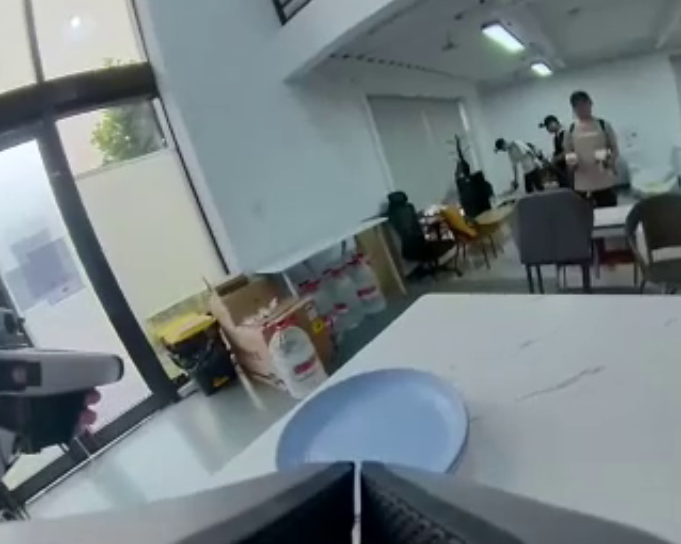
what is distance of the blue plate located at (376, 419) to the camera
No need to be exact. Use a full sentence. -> The estimated depth of the blue plate located at (376, 419) from the camera is 0.4 meters.
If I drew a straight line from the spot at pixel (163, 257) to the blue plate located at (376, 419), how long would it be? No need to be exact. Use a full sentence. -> Measured point to point, the spot at pixel (163, 257) and the blue plate located at (376, 419) are 2.7 meters apart.
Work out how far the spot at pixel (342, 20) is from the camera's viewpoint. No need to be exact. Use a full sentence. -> Relative to the camera, the spot at pixel (342, 20) sits at a depth of 2.3 meters.
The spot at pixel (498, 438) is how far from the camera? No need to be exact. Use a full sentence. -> From the viewpoint of this photo, the spot at pixel (498, 438) is 0.3 meters away.
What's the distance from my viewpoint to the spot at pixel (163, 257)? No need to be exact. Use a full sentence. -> The spot at pixel (163, 257) appears at a camera distance of 2.6 meters.
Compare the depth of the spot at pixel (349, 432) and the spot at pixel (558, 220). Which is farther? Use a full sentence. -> Of the two, the spot at pixel (349, 432) and the spot at pixel (558, 220), the farther is the spot at pixel (558, 220).
